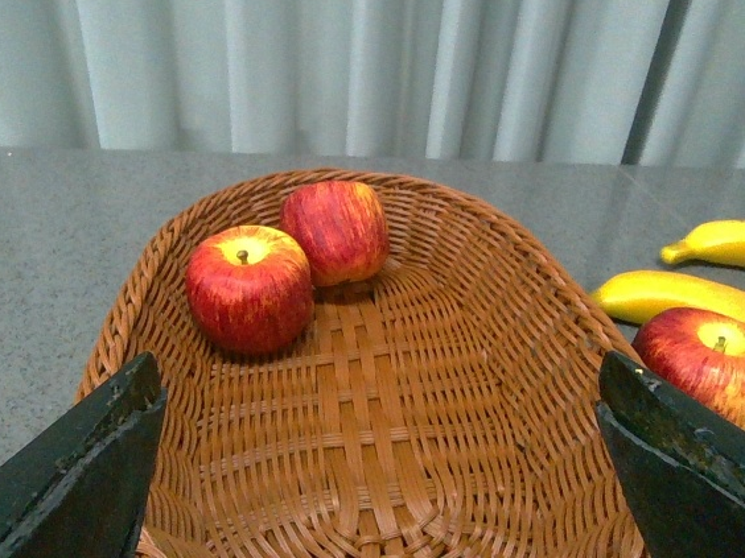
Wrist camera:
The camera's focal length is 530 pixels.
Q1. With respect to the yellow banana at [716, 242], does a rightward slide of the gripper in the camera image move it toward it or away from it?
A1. toward it

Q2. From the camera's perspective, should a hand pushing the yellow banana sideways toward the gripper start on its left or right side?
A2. right

